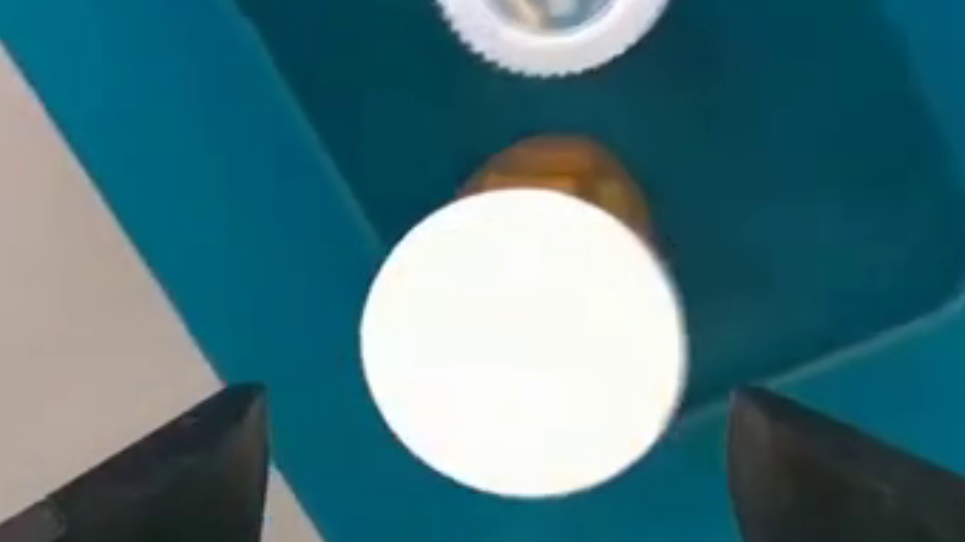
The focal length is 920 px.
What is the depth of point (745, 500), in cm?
10.1
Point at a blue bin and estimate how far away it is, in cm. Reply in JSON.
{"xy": [872, 114], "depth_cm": 17.0}
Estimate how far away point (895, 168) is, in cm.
17.2
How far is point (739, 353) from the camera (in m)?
0.190
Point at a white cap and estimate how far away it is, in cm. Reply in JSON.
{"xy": [526, 324], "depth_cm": 11.4}
